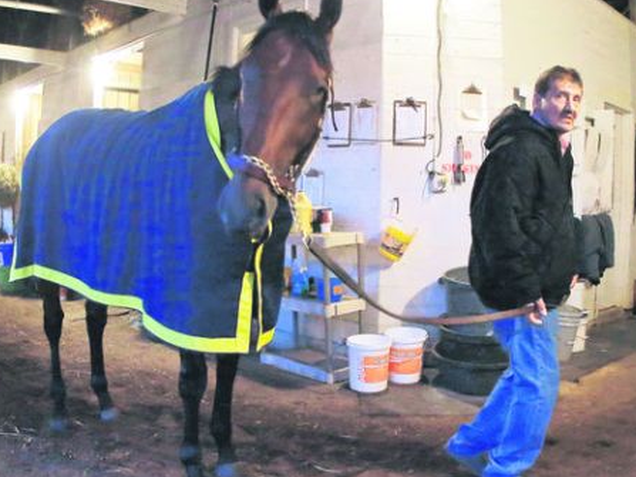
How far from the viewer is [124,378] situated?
2422 mm

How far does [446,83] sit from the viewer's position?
7.94ft

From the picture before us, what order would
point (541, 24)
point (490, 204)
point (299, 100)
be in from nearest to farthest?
point (299, 100) < point (490, 204) < point (541, 24)

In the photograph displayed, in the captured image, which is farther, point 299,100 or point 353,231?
point 353,231

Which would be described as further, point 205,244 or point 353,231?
point 353,231

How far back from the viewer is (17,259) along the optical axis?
7.12 feet

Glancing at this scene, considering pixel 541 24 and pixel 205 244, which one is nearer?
pixel 205 244

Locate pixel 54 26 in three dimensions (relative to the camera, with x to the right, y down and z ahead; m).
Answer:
(-0.97, -0.78, 2.10)

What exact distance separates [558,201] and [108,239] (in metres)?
1.55

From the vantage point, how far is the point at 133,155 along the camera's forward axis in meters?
2.01

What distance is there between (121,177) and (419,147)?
113 centimetres

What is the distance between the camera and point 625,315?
2885mm

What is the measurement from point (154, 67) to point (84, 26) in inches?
11.7

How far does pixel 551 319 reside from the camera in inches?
83.9

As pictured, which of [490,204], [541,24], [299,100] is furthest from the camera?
[541,24]

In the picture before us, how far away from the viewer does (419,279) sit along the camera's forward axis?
8.34 ft

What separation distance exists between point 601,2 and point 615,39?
29 centimetres

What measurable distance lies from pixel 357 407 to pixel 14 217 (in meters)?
1.61

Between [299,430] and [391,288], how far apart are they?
2.34ft

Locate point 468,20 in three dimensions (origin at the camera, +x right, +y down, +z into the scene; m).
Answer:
(0.63, -0.91, 2.46)

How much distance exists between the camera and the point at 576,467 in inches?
91.3

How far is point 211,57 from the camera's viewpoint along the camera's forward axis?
1967mm

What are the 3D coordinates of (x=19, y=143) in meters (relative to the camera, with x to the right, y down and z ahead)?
(-1.11, -0.35, 2.12)
